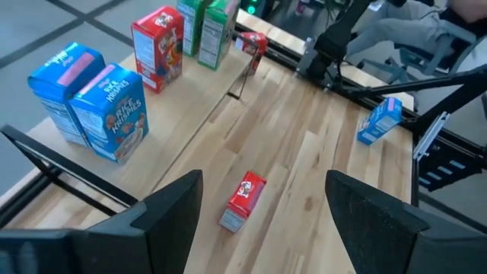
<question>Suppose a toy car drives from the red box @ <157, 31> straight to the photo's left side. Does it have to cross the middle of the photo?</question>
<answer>No</answer>
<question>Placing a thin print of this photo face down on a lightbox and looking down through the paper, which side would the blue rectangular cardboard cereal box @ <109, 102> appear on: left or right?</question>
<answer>Right</answer>
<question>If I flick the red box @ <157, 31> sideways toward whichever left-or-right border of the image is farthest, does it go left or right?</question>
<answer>Right</answer>
